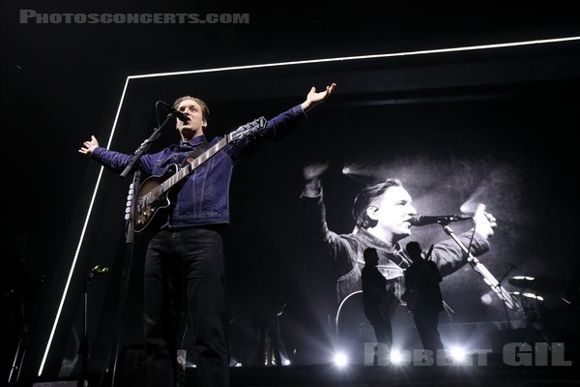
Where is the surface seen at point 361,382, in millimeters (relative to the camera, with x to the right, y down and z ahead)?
(508, 1351, 2953)

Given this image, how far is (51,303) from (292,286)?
3.48 m

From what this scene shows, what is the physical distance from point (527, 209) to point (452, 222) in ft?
3.47

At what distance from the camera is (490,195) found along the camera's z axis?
6379mm

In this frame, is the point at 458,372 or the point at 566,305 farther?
the point at 566,305

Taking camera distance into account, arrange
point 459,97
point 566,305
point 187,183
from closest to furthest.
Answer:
point 187,183, point 566,305, point 459,97

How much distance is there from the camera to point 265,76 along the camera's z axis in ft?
23.5

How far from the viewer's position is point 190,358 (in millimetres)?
6352

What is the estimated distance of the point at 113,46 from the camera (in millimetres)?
6426

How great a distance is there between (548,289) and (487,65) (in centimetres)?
354

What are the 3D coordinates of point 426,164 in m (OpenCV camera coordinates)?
(2.21, -0.46, 6.68)

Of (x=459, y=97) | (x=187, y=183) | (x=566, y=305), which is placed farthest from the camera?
(x=459, y=97)

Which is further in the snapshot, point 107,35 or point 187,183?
point 107,35

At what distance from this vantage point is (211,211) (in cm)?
243

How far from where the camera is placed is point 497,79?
662 cm

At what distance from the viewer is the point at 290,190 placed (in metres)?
6.87

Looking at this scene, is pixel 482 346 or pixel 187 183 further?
pixel 482 346

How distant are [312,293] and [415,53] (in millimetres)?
4155

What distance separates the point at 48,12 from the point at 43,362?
470cm

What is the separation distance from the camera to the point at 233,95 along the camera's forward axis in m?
7.28

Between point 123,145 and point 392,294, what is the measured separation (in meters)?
5.07

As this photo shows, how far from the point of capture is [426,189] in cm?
663

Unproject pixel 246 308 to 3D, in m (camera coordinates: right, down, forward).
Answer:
(-0.69, 1.80, 6.50)
